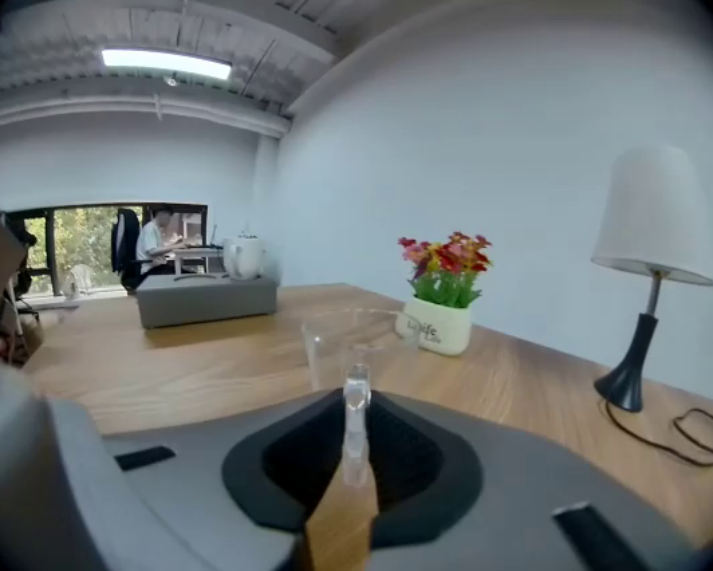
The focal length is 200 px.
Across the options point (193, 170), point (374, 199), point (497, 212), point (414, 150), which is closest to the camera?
point (497, 212)

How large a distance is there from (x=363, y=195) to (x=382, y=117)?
0.58 metres

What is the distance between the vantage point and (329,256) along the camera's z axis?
5.624ft

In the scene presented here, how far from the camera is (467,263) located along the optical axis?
0.892 feet

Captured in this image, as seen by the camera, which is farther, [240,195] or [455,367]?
[240,195]

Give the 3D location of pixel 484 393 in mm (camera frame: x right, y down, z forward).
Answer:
(160, 135, 211)

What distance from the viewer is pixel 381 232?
4.231ft

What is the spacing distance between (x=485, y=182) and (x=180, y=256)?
8.513 ft

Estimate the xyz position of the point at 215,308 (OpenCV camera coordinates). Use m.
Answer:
(-0.248, 0.040, 0.314)

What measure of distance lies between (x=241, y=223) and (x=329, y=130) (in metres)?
2.03

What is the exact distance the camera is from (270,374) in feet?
0.71

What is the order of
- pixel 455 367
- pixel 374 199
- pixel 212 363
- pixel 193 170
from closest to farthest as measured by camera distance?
1. pixel 212 363
2. pixel 455 367
3. pixel 374 199
4. pixel 193 170

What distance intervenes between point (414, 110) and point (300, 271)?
168.4 centimetres

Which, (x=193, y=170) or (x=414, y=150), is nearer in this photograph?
(x=414, y=150)

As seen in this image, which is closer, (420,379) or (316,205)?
(420,379)

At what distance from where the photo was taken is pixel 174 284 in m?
0.28

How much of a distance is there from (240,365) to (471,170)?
1.14 m

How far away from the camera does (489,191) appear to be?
79.3 centimetres

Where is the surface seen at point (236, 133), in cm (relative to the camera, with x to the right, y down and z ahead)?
(-175.3, -223.6, 233.1)

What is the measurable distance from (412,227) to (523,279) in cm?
63.7

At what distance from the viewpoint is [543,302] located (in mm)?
664

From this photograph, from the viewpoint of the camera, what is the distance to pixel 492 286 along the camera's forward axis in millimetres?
828

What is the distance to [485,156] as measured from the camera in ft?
2.54
